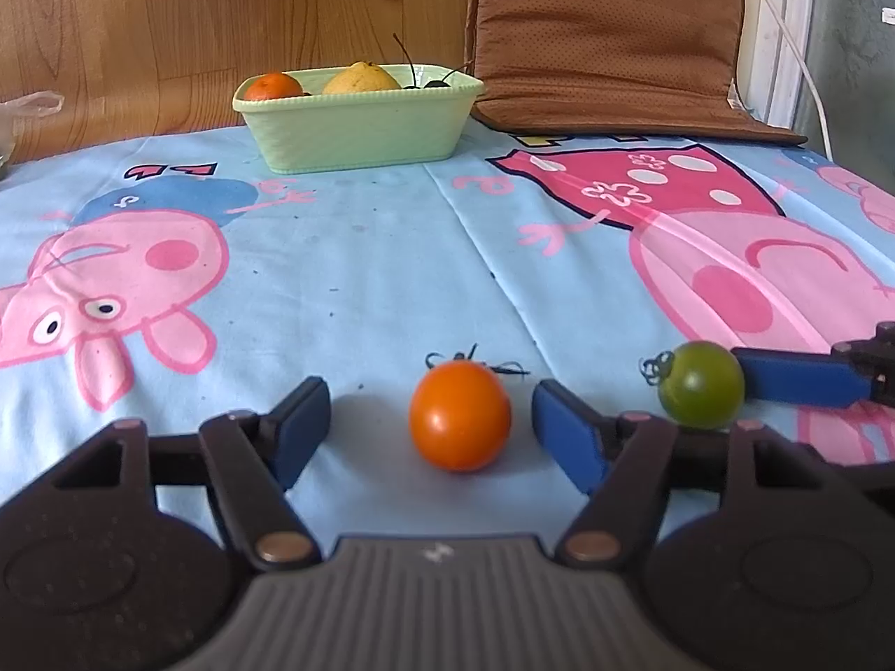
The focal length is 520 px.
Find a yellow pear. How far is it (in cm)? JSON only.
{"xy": [362, 78], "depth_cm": 35.2}
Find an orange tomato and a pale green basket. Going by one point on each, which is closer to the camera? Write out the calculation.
Orange tomato: at (460, 415), depth ≈ 13.2 cm
Pale green basket: at (355, 125), depth ≈ 31.6 cm
Depths: 13.2 < 31.6
Closer to the camera: orange tomato
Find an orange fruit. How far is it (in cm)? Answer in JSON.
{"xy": [275, 87], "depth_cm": 30.7}
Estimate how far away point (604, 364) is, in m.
0.18
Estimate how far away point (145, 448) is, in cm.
7.8
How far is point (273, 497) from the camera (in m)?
0.07
